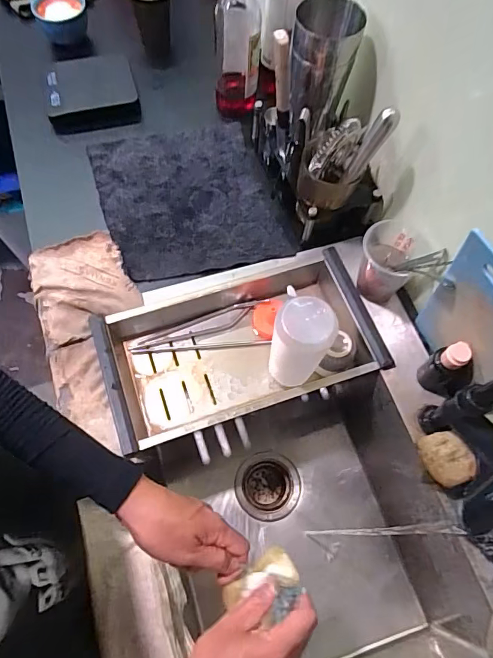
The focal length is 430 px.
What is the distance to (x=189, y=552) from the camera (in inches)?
15.37

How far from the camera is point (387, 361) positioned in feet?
1.961

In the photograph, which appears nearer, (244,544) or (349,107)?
(244,544)

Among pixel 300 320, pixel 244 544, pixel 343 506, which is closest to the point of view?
pixel 244 544

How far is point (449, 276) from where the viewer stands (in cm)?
48.9

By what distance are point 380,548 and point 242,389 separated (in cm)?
35.0

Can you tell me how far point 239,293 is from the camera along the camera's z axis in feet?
2.179

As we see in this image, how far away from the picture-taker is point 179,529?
38.7 centimetres

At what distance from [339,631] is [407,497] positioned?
0.229 metres

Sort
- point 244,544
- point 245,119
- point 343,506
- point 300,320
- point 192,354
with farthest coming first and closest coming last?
point 245,119 → point 343,506 → point 192,354 → point 300,320 → point 244,544

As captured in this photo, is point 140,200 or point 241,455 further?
point 241,455

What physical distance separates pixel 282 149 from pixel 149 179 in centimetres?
22.2

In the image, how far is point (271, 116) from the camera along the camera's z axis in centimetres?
68.8

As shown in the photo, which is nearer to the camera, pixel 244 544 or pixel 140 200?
pixel 244 544

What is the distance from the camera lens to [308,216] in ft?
2.067

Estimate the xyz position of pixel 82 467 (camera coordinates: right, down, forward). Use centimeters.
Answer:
(-14.9, 12.6, 38.4)

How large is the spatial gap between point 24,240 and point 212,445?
103.7 cm

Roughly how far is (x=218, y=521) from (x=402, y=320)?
38.6cm

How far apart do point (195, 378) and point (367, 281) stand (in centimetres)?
28.2

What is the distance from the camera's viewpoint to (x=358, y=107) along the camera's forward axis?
65.9 centimetres

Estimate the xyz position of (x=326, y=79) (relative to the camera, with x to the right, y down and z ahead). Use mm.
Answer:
(105, -330, 593)

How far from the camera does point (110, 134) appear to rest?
0.759 metres

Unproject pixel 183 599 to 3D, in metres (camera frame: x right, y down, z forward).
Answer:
(-0.075, 0.323, 0.501)
